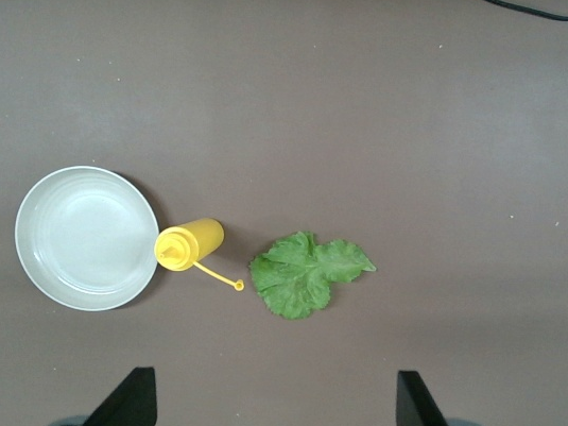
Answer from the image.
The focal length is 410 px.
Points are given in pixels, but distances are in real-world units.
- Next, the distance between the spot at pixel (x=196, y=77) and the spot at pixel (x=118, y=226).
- Somewhere around 23.2 cm.
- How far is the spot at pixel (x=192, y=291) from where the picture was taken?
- 58.8 cm.
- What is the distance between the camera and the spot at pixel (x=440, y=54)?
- It's about 53.5 cm away.
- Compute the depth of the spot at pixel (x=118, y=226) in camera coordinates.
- Somewhere near 58.3 cm.
